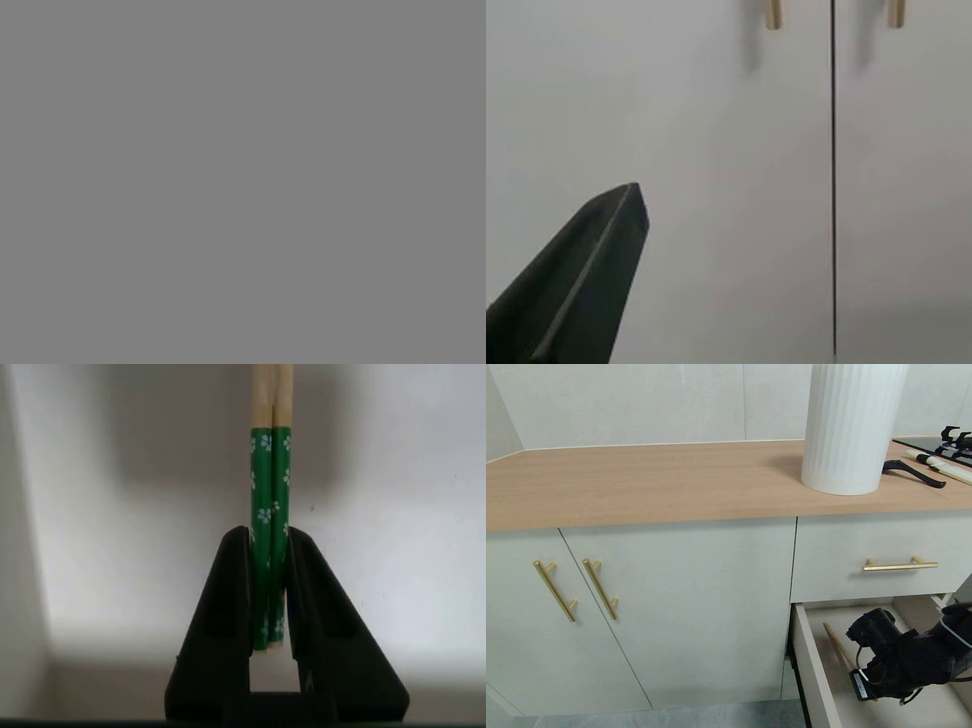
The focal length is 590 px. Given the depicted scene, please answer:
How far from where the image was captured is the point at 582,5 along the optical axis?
38.2 cm

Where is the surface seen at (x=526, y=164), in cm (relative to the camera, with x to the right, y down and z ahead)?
(-14.8, -1.2, 47.0)

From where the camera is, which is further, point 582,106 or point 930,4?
point 582,106

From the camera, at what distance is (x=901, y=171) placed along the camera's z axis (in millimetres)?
429

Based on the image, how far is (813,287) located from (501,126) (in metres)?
0.280

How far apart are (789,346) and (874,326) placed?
3.54 inches

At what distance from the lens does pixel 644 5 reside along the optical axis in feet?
1.234

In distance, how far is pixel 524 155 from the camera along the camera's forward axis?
0.463 metres

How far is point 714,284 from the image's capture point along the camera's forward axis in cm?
53.3

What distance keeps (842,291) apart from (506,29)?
330 millimetres

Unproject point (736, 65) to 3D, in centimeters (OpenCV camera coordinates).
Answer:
(0.6, -7.5, 39.2)

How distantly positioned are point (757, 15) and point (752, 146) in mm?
98

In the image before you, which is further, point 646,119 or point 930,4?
point 646,119

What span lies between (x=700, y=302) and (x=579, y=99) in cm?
22.2

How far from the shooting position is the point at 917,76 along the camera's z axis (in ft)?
1.240

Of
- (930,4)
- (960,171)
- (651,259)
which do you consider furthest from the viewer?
(651,259)

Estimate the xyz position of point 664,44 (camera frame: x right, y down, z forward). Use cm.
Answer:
(-3.9, -8.6, 39.0)

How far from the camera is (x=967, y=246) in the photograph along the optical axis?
18.53 inches

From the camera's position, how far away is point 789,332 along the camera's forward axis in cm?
57.0

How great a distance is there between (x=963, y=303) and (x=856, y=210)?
161mm

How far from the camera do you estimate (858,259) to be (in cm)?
49.2

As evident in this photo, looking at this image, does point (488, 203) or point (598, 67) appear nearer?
point (598, 67)

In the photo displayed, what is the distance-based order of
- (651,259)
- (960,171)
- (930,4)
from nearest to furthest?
(930,4) → (960,171) → (651,259)
